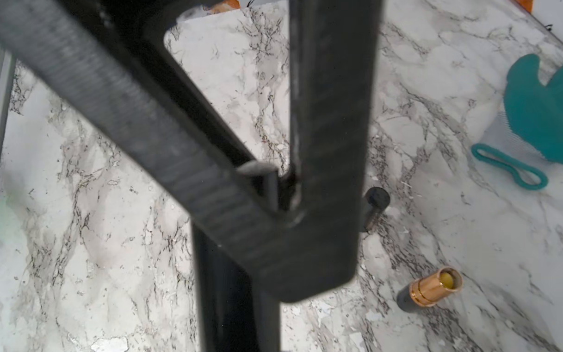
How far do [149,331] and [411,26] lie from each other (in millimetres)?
480

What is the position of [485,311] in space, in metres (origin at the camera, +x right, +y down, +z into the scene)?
(0.165, 0.105, 0.282)

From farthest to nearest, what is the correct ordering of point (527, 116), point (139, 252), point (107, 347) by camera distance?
point (527, 116), point (139, 252), point (107, 347)

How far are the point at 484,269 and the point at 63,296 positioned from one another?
1.230ft

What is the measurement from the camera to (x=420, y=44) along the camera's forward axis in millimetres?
456

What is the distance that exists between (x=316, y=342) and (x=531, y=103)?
334 millimetres

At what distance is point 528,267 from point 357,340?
0.167m

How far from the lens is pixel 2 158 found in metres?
0.312

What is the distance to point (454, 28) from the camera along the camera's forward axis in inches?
18.78

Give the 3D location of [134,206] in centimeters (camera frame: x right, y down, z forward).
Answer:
(-15.2, 2.9, 29.7)

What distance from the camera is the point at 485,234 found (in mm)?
319

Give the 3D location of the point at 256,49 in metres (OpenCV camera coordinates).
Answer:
(-0.038, -0.158, 0.431)

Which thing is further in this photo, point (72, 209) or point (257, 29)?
point (257, 29)

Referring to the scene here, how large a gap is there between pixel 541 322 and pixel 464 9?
0.398 meters

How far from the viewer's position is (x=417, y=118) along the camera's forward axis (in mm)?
388

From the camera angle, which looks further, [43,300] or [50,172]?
[50,172]

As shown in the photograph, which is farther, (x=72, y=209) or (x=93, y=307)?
(x=72, y=209)

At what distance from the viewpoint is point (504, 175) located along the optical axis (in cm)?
35.5

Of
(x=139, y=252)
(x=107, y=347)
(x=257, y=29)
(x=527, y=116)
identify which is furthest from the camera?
(x=257, y=29)

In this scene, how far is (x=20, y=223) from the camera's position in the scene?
0.908ft

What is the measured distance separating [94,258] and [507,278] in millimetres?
370

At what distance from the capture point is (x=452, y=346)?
26.4cm

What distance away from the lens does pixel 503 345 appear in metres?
0.270
